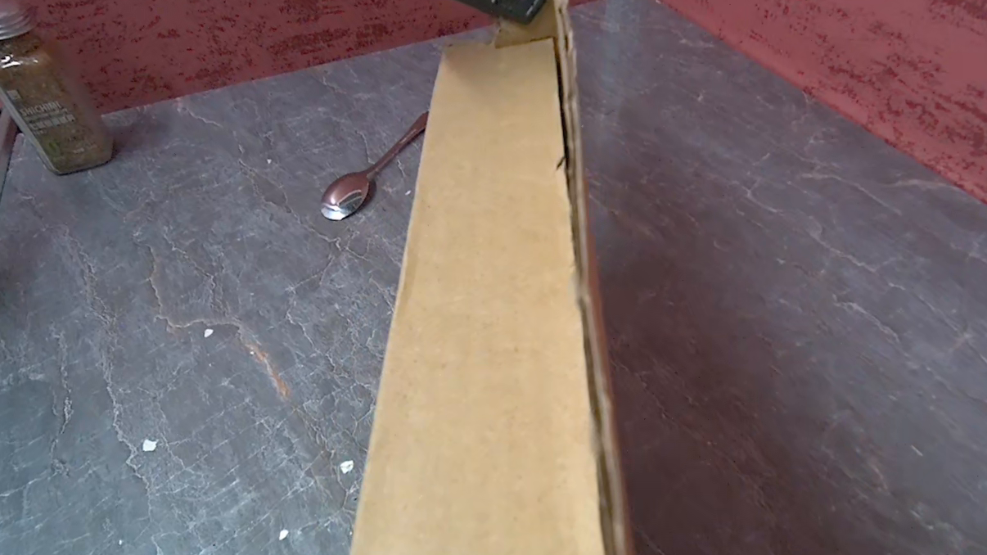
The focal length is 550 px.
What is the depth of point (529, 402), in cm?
12.8
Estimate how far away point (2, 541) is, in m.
0.28
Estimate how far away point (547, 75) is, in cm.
22.2
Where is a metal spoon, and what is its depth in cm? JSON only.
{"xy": [349, 191], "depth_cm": 44.4}
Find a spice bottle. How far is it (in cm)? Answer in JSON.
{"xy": [42, 97], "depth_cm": 43.7}
